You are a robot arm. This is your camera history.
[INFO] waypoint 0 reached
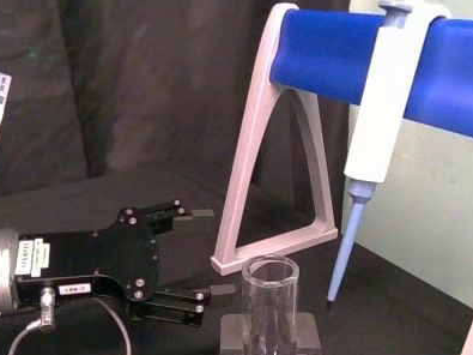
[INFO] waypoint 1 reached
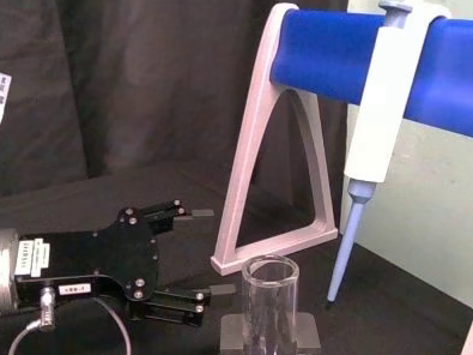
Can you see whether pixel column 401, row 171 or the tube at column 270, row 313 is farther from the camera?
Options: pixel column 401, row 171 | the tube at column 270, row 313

pixel column 401, row 171

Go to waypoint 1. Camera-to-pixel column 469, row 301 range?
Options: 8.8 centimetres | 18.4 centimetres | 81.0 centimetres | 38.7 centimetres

81.0 centimetres

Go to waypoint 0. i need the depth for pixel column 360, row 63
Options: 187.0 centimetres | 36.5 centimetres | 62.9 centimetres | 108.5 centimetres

36.5 centimetres

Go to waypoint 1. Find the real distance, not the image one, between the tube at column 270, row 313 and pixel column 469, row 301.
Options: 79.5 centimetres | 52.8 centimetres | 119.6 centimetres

79.5 centimetres

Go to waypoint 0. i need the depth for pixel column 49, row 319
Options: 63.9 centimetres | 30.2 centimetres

30.2 centimetres

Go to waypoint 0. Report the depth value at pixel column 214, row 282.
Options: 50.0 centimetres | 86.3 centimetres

50.0 centimetres

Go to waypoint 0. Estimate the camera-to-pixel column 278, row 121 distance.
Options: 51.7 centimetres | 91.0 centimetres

91.0 centimetres

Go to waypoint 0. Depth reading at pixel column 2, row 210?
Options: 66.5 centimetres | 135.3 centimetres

66.5 centimetres

